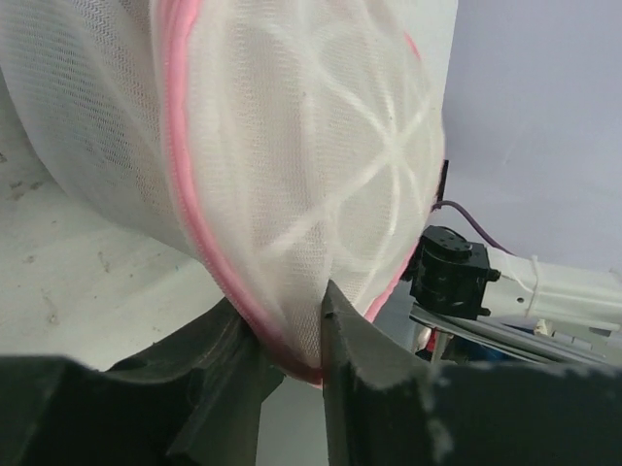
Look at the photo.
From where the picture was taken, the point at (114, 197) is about 16 centimetres away.
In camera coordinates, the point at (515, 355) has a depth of 61 centimetres.
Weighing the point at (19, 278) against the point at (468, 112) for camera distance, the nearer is the point at (19, 278).
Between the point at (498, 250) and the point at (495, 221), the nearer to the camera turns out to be the point at (498, 250).
